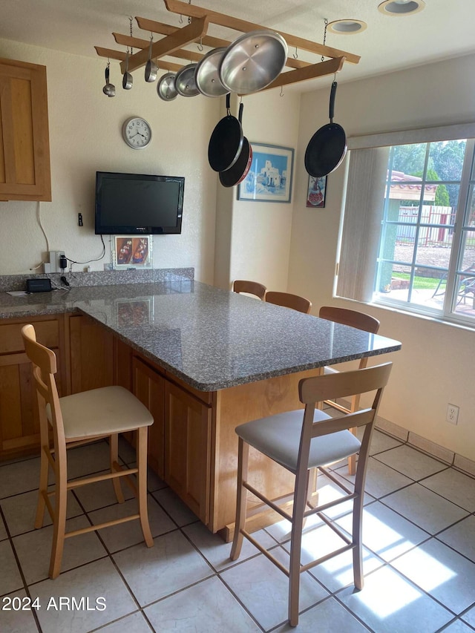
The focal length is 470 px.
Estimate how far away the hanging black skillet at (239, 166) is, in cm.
232.0
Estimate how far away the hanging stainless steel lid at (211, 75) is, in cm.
186.1
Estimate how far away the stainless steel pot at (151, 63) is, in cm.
202.7
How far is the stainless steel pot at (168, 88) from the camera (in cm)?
240.0
